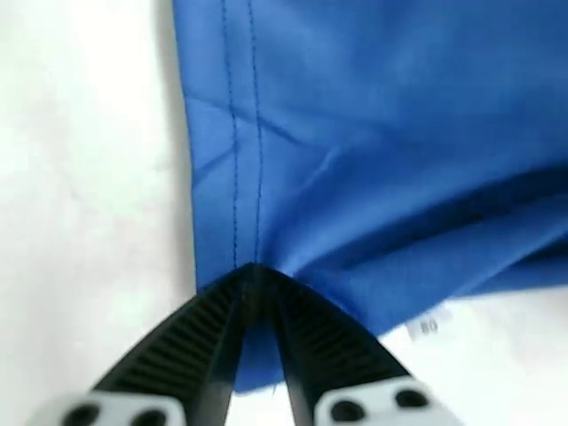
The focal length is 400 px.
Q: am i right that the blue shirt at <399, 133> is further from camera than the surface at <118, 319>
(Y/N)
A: N
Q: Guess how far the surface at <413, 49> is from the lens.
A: Around 0.117 m
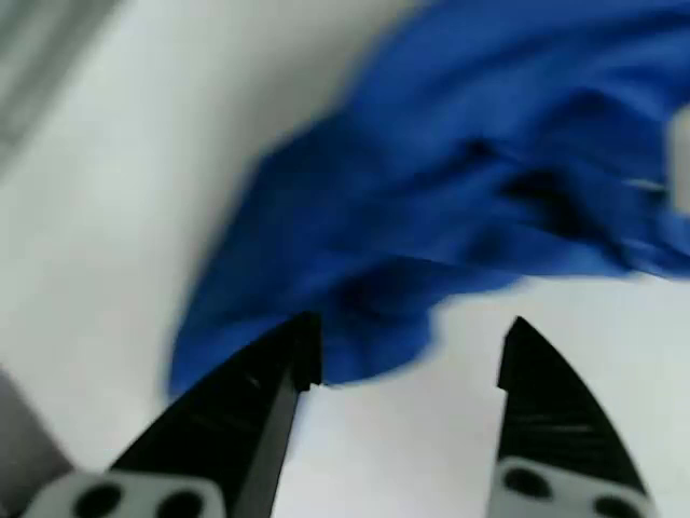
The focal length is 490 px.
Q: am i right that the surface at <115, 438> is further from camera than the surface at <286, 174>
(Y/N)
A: Y
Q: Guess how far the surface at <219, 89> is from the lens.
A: Around 0.223 m
